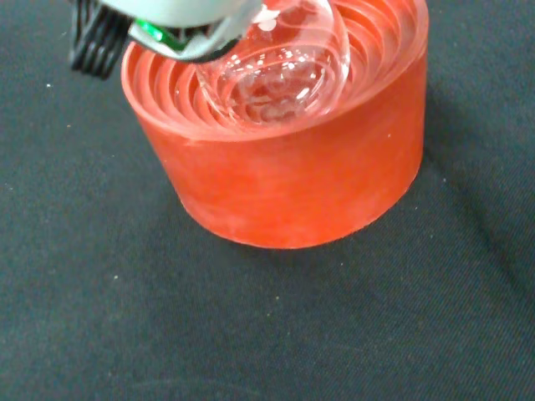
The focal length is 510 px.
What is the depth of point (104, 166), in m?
0.211
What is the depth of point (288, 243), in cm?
16.3
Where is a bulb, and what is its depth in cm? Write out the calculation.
Position in the image: (280, 70)
Edges: (230, 121), (340, 16)
Span in pixels = sqrt((340 - 230)^2 + (121 - 16)^2) = 152 px
Physical span: about 4.7 cm
Distance from the camera = focal length * physical span / span in pixels = 510 * 4.7 / 152 = 15.8 cm
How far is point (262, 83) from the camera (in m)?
0.160
